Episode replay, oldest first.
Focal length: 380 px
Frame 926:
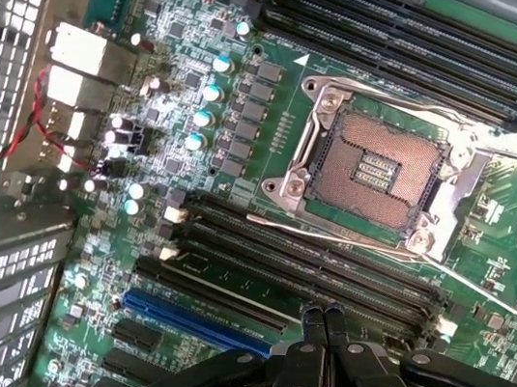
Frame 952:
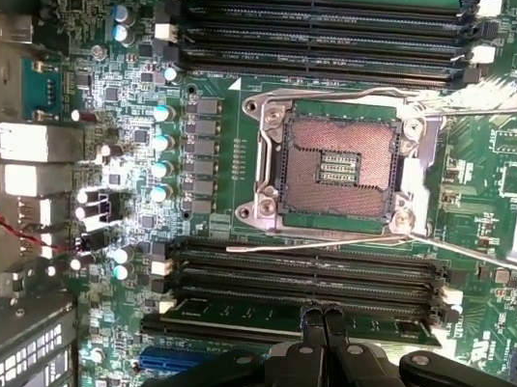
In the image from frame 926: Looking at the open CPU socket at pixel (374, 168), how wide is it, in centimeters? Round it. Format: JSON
{"estimate_cm": 6}
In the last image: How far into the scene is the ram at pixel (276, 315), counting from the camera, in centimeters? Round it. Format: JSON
{"estimate_cm": 20}
